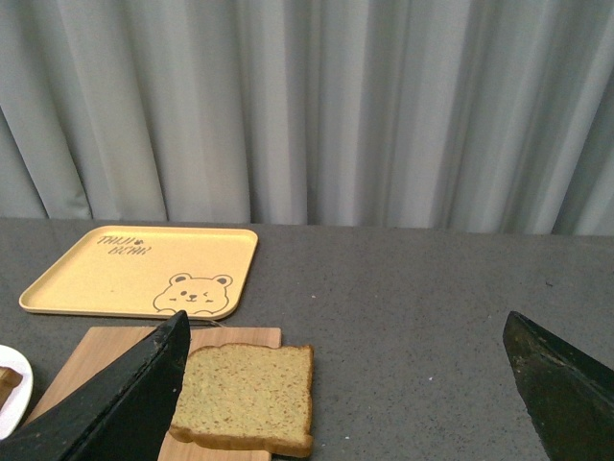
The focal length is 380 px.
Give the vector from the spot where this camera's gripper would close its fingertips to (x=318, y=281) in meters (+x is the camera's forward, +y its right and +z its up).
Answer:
(0.487, 0.010, -0.049)

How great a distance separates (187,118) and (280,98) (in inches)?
6.32

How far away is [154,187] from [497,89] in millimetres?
629

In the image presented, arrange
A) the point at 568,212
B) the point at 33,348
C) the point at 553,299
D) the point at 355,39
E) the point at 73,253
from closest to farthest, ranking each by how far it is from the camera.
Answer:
the point at 33,348, the point at 553,299, the point at 355,39, the point at 73,253, the point at 568,212

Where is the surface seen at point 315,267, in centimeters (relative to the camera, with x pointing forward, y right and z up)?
(62.2, 1.3, -5.2)

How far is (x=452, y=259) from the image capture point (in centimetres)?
64.2

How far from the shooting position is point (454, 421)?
1.260 ft

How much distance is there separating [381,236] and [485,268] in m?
0.19

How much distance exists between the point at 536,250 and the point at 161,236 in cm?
67.5

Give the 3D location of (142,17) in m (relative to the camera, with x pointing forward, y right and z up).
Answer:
(0.579, -0.252, 0.332)

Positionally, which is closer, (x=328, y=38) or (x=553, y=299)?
(x=553, y=299)

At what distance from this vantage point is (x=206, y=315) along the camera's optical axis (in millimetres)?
518

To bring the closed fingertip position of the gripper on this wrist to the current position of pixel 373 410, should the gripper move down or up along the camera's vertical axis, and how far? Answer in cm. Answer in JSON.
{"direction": "down", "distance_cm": 16.0}

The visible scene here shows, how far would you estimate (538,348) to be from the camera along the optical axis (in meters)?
0.09

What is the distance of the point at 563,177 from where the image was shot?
667mm

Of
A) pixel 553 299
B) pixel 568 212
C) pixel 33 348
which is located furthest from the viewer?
pixel 568 212

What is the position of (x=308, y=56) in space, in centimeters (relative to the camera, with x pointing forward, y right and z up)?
(61.8, 0.2, 29.1)

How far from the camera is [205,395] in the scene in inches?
15.00

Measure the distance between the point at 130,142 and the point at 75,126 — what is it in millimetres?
114

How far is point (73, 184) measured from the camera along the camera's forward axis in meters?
0.73

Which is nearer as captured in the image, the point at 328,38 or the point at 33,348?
the point at 33,348

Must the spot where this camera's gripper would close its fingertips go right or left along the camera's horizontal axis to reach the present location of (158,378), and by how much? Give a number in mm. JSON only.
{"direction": "left", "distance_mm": 40}

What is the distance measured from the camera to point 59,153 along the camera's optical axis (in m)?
0.69

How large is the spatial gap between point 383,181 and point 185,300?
41.8cm

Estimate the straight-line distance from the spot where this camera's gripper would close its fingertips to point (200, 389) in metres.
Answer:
0.34

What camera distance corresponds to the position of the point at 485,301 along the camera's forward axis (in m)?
0.55

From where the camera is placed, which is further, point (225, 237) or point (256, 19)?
point (225, 237)
